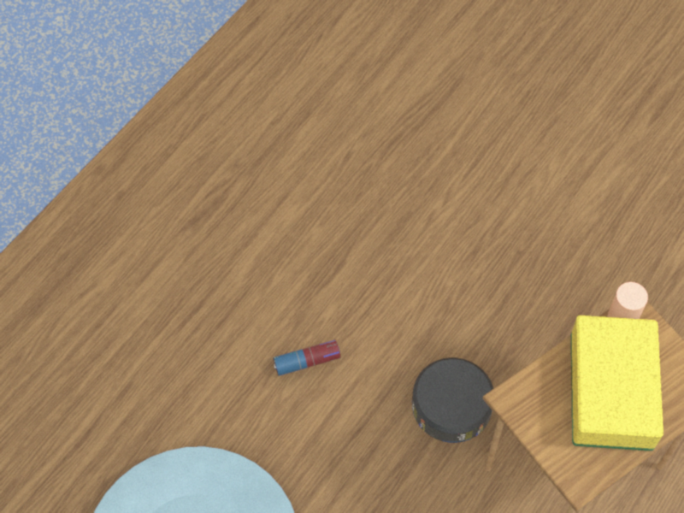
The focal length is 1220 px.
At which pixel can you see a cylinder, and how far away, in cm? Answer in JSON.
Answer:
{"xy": [628, 301], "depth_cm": 107.9}

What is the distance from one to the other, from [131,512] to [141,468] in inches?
1.76

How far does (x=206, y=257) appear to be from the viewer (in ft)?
4.550

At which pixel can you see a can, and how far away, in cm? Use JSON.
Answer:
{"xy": [451, 399], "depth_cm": 126.4}

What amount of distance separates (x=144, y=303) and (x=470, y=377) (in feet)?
1.219

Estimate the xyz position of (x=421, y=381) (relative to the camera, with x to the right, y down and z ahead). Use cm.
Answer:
(8.2, 13.0, 127.4)

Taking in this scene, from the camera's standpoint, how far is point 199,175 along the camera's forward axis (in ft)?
4.721

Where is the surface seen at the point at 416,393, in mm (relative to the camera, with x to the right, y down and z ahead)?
(77, 142, 1268)

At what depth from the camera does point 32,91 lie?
98.46 inches

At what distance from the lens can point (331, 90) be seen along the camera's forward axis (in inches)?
58.84

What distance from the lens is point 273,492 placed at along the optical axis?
1.239 m

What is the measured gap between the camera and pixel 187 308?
135.7cm

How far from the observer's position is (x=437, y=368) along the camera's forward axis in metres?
1.281

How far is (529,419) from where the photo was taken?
3.533ft

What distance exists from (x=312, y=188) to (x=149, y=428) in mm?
340

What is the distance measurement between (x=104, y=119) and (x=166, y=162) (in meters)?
1.065

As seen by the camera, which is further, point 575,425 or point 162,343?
point 162,343

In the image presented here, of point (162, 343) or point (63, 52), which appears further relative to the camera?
point (63, 52)

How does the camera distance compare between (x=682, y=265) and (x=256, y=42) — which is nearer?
(x=682, y=265)
